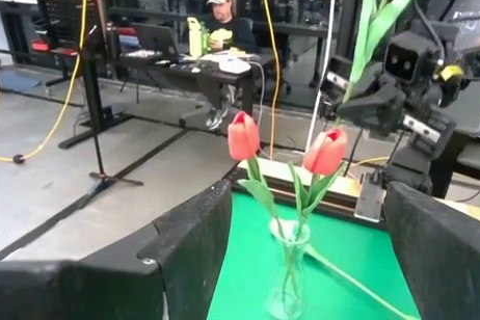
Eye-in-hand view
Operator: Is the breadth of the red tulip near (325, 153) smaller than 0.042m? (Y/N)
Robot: Y.
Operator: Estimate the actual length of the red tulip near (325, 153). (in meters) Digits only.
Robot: 0.043
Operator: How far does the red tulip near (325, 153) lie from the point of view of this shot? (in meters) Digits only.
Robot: 0.287
